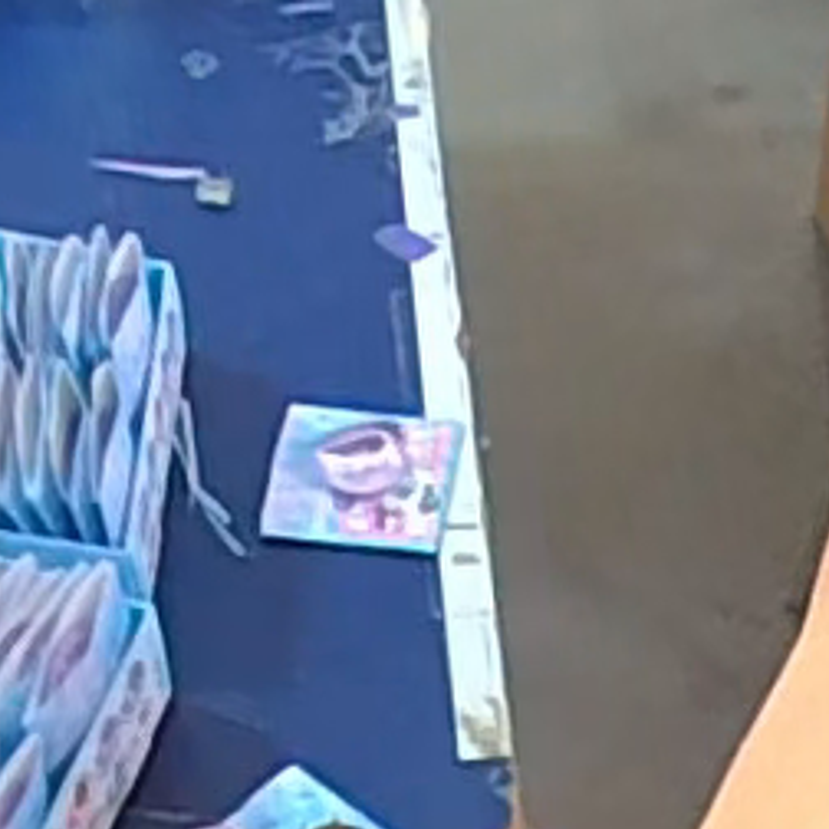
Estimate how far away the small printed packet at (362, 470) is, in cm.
71.5
